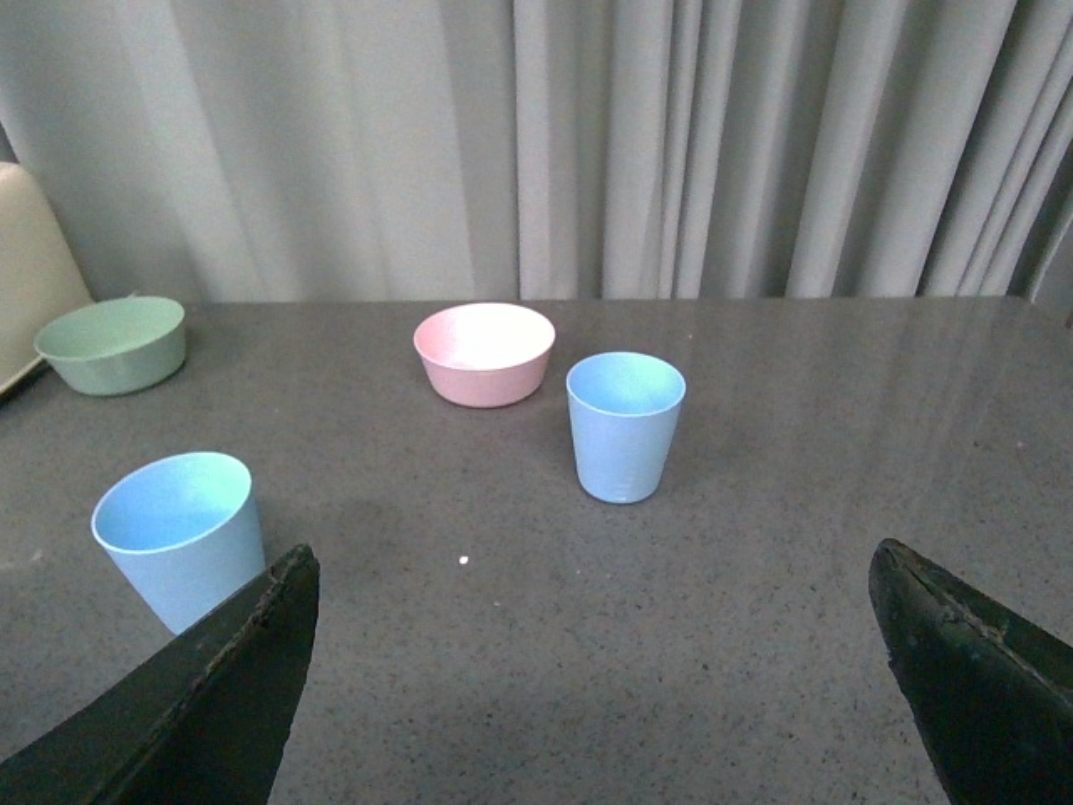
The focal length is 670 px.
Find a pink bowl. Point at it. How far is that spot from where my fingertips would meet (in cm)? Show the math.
Where the fingertips would meet: at (589, 560), depth ≈ 10.0 cm
Pink bowl: at (482, 351), depth ≈ 62.4 cm
Forward = object depth − fingertip depth = 62.4 − 10.0 = 52.4 cm
Right of the fingertips ≈ -5.9 cm
Down from the fingertips ≈ -7.7 cm
Straight-line distance = √(forward² + right² + down²) = √(52.4² + (-5.9)² + (-7.7)²) = 53.3 cm
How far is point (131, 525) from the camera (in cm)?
35.3
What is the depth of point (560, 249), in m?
0.706
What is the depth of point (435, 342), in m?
0.597
